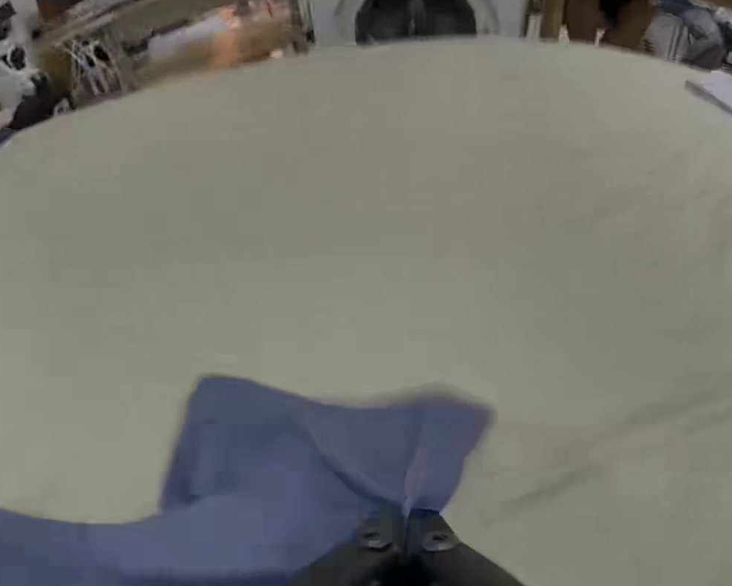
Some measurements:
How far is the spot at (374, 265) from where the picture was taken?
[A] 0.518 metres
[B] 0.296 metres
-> B
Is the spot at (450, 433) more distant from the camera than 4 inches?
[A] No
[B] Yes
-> B
